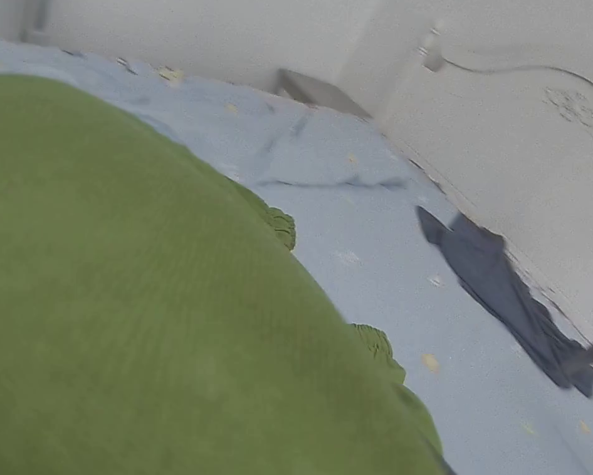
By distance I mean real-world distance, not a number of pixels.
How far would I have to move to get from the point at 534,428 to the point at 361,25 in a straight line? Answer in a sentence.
The straight-line distance between the point at 534,428 and the point at 361,25 is 193.5 centimetres.
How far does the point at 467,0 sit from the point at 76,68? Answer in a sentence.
Measured point to point, the point at 76,68 and the point at 467,0 are 144.7 centimetres apart.
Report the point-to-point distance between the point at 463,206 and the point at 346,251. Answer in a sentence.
The straight-line distance between the point at 463,206 and the point at 346,251 is 78.3 centimetres.
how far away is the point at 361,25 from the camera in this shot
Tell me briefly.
The point at 361,25 sits 159.2 centimetres from the camera.
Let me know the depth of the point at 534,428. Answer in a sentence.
Looking through the camera, the point at 534,428 is about 44.1 centimetres away.
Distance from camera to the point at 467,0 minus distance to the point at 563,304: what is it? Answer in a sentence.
How much farther the point at 467,0 is than the point at 563,304 from the camera: 19.7 centimetres.
